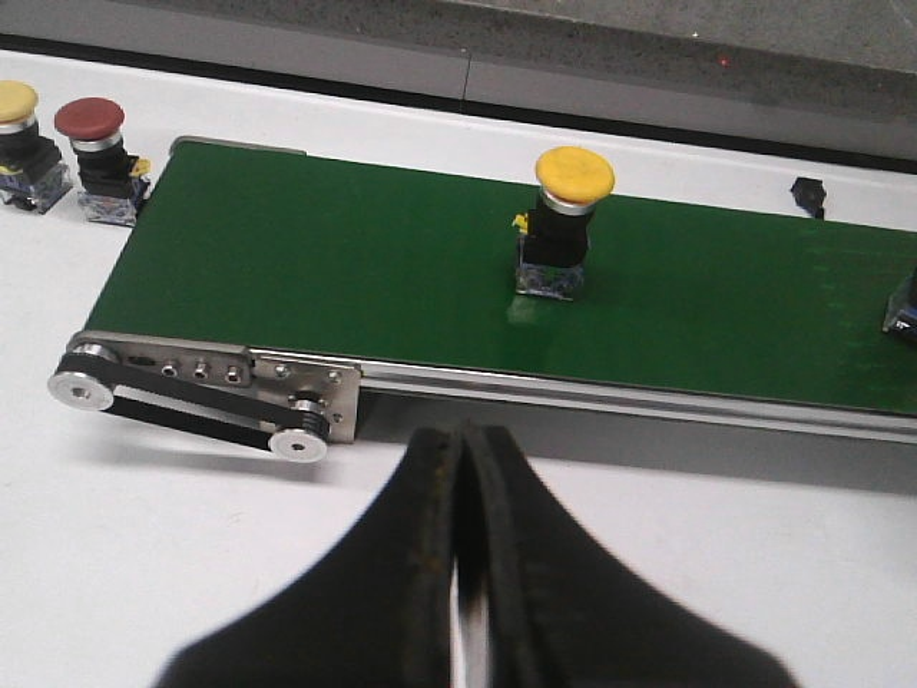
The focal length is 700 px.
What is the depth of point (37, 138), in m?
0.44
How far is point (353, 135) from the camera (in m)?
0.56
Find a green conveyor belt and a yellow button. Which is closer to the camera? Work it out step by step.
Green conveyor belt: pixel (272, 250), depth ≈ 37.2 cm
Yellow button: pixel (570, 172), depth ≈ 32.7 cm
Depths: 32.7 < 37.2
Answer: yellow button
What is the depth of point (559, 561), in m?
0.07
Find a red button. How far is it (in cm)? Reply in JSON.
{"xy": [88, 118], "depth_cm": 41.4}
